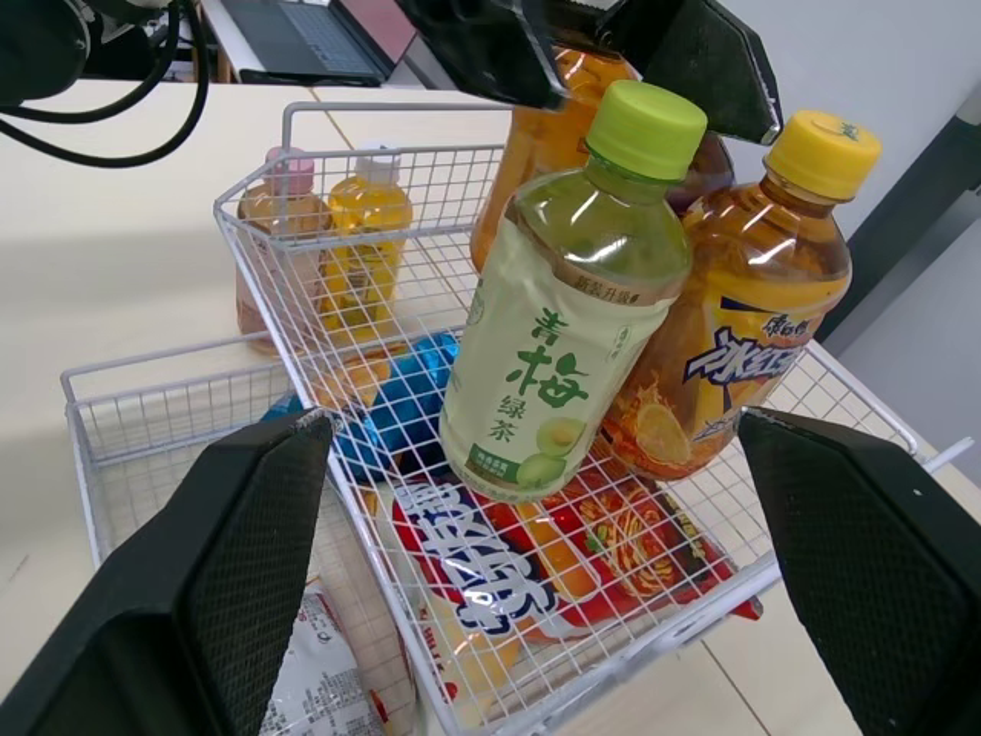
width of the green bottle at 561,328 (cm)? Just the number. 5.7
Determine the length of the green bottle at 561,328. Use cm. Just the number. 14.9
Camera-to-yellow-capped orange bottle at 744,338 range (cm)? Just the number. 19.8
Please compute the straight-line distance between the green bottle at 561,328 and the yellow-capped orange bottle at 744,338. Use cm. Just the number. 6.7
